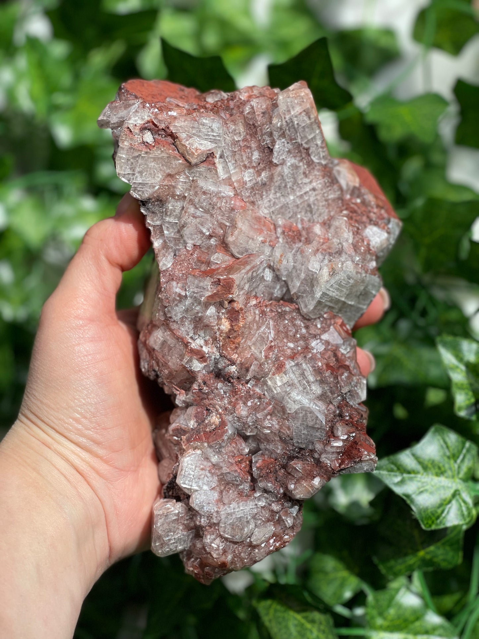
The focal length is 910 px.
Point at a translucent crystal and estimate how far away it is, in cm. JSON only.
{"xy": [248, 310], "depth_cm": 33.9}
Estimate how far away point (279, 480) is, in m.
0.34
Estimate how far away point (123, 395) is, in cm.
35.6
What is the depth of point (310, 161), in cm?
35.6
